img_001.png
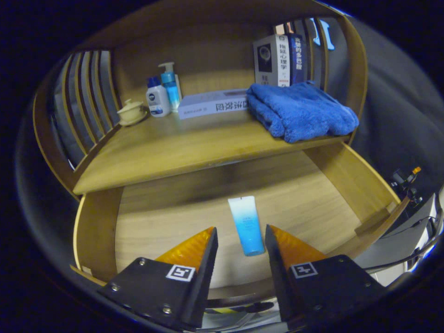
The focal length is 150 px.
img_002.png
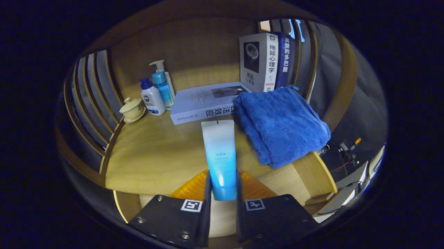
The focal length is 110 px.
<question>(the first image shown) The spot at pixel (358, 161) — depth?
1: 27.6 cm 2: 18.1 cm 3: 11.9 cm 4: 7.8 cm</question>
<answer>2: 18.1 cm</answer>
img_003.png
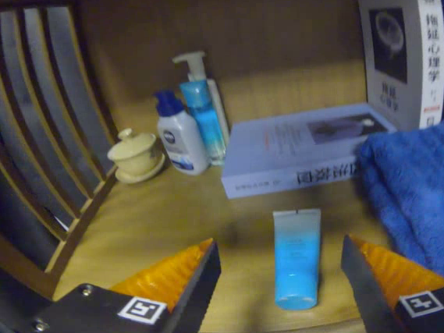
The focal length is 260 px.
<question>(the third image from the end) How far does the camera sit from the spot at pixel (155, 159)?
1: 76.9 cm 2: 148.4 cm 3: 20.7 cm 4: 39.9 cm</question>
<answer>3: 20.7 cm</answer>
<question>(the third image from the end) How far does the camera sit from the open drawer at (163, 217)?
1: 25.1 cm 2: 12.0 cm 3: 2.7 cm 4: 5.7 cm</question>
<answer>1: 25.1 cm</answer>
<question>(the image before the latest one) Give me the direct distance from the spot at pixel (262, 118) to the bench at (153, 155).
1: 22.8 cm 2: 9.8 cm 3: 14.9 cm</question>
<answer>1: 22.8 cm</answer>
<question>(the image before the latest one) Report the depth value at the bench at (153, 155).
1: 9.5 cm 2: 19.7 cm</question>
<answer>2: 19.7 cm</answer>
